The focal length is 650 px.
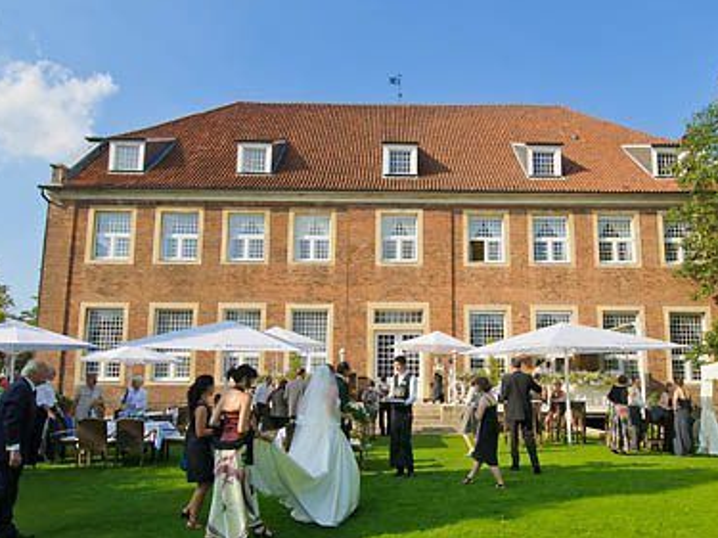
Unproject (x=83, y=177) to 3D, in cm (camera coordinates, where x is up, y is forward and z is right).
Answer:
(338, 2501, -1023)

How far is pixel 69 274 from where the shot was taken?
2384 centimetres

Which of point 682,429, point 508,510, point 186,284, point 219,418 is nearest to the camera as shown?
point 219,418

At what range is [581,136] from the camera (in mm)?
27303

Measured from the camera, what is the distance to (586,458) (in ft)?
42.4

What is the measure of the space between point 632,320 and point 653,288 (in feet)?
4.66

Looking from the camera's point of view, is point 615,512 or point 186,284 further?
point 186,284

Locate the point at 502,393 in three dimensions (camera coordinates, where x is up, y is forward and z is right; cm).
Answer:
(-204, 1037, 236)

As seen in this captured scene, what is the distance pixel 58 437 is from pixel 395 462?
7055 mm

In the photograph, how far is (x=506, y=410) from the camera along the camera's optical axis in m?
10.4

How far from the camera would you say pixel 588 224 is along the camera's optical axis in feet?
78.2

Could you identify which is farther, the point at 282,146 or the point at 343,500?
the point at 282,146

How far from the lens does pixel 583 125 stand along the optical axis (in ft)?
92.2

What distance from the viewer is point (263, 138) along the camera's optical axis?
1048 inches

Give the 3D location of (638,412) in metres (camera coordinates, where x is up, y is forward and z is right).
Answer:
(-3.34, 14.54, 6.50)

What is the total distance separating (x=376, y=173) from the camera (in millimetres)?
25132

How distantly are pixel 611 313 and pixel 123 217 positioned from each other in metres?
18.2

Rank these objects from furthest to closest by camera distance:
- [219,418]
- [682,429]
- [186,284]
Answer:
[186,284] > [682,429] > [219,418]

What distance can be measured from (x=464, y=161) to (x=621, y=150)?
6.68m

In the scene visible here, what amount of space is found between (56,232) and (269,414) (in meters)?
15.9

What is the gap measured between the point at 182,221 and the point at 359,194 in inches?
258

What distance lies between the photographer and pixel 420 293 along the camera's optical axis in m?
23.3
